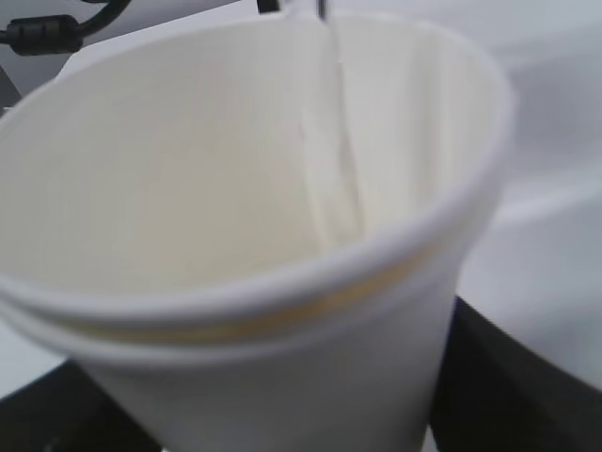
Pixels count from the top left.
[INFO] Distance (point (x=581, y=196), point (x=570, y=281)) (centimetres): 5.5
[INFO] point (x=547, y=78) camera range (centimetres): 31.3
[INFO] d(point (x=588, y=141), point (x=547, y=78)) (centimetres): 7.8
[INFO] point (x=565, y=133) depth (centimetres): 26.4
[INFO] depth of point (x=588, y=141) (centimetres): 25.5
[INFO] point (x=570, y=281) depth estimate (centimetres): 19.1
